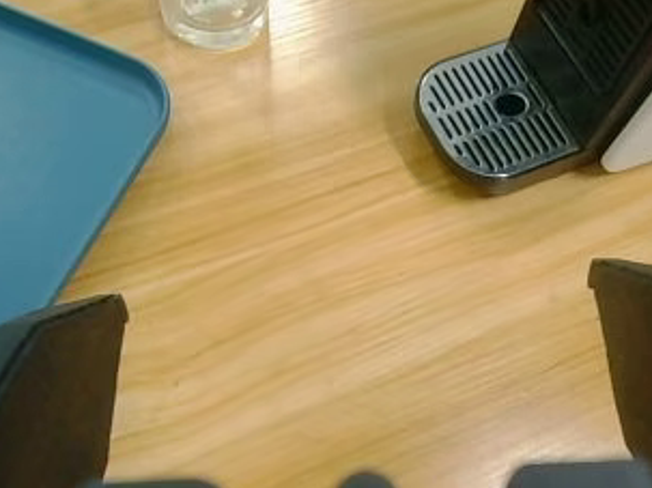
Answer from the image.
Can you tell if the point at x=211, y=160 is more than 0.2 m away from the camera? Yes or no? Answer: yes
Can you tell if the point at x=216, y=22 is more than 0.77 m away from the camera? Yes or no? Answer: no
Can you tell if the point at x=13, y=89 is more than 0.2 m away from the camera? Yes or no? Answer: yes
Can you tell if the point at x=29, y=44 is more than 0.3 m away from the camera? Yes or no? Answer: yes
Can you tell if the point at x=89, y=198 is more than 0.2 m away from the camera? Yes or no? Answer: yes
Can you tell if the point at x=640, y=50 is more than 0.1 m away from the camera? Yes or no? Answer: yes
